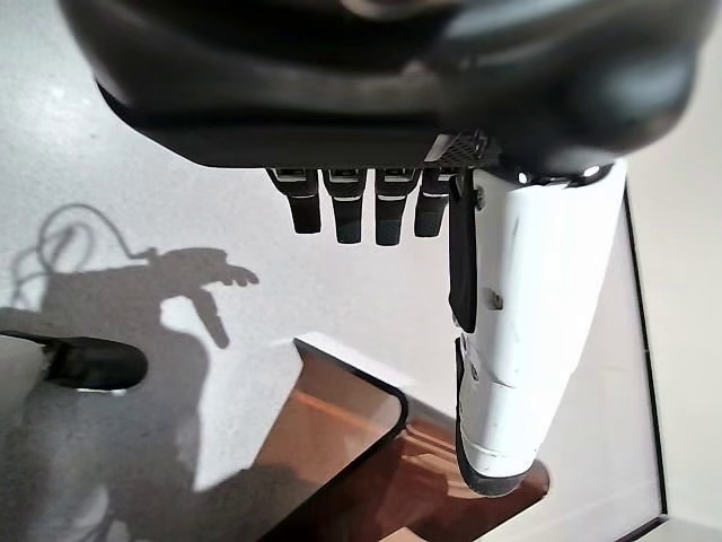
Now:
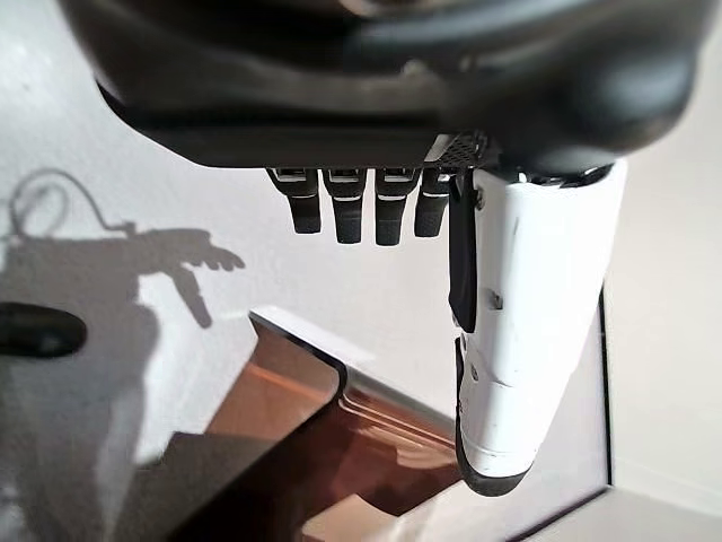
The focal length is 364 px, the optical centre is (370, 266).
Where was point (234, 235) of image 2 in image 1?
[279, 265]
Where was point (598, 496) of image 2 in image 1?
[653, 527]
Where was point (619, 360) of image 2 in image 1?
[666, 380]
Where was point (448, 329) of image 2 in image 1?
hidden
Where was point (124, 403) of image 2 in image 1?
[182, 433]
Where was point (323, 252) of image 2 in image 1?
[362, 278]
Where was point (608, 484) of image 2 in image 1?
[663, 514]
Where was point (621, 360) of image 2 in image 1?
[668, 380]
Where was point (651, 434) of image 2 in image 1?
[708, 458]
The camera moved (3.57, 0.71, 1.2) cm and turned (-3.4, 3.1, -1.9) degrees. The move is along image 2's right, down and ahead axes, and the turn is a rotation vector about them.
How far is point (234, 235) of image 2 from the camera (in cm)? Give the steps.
In image 1: (279, 265)
Lens distortion: small
Corrected for the turn = (279, 265) rotated by (3.4, -3.1, 1.9) degrees = (258, 240)
Shift in x = 258 − 234 = 24 px
Pixels from centre = 258 − 370 = -112 px
Depth = (focal length × move right − pixels from centre × move ahead) / shift = (364 × 3.57 − (-112) × 1.2) / 24 = (1299.48 − (-134.4)) / 24 = 1433.88 / 24 = 59.7 cm
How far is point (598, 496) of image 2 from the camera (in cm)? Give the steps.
In image 1: (653, 527)
Lens distortion: small
Corrected for the turn = (653, 527) rotated by (3.4, -3.1, 1.9) degrees = (605, 495)
Shift in x = 605 − 598 = 7 px, too small to triangulate
Estimated depth ≈ 115.7 cm
